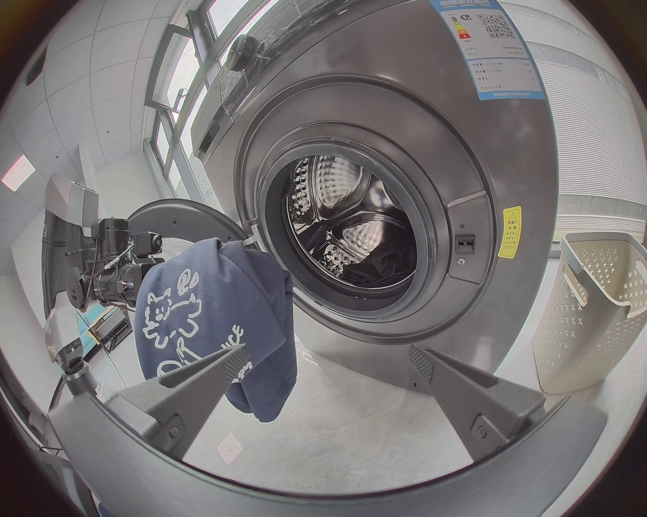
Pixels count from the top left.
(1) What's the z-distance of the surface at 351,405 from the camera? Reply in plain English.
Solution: That's 418 millimeters.
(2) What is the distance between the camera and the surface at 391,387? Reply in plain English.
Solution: Roughly 425 millimeters from the viewpoint.
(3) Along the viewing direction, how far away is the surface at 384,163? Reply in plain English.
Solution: Somewhere near 163 millimeters.
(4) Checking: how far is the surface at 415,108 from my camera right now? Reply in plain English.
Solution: Roughly 114 millimeters.
